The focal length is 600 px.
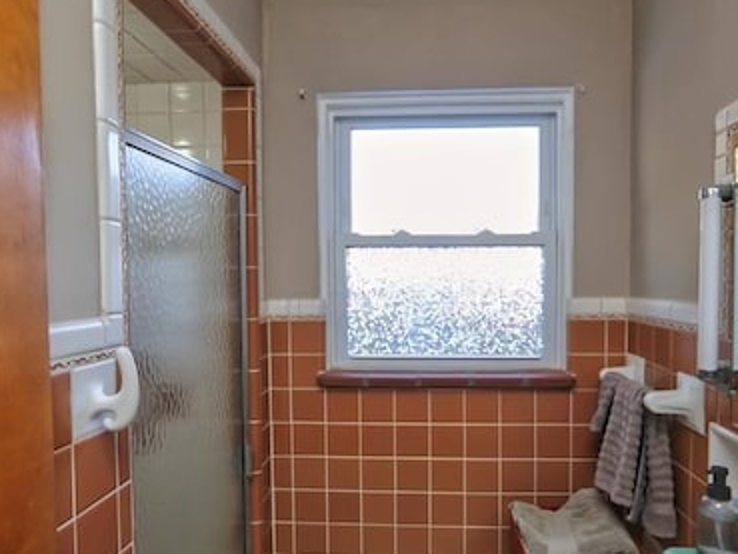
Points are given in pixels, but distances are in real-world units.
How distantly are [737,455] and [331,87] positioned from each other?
1539 millimetres

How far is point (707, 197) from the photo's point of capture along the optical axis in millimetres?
1192

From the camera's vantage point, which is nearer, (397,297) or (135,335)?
(135,335)

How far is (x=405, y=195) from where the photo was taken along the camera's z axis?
6.62ft

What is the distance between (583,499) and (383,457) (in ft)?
2.07

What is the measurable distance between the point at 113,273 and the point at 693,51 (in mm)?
1397

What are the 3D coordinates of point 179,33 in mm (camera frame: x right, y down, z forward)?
(-460, -594, 1532)

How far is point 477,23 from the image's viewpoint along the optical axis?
6.32 feet

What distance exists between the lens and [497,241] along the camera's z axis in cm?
197

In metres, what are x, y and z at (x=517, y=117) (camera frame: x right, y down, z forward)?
(0.49, -0.52, 1.97)

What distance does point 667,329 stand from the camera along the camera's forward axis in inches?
61.2

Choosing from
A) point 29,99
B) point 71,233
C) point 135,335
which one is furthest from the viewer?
point 135,335

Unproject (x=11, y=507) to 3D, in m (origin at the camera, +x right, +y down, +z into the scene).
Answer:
(-0.38, 0.24, 0.65)

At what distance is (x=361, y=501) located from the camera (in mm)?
1944

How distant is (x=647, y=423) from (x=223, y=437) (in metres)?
1.16

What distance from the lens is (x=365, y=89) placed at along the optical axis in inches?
77.2

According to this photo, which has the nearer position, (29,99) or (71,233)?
(29,99)

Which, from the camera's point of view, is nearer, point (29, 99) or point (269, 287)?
point (29, 99)

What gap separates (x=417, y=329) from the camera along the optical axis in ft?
6.58

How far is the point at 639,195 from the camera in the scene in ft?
5.94

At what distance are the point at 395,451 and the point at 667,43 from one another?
1436 millimetres

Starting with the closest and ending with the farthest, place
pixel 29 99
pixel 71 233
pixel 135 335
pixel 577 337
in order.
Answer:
pixel 29 99
pixel 71 233
pixel 135 335
pixel 577 337

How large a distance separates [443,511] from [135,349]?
3.83 ft
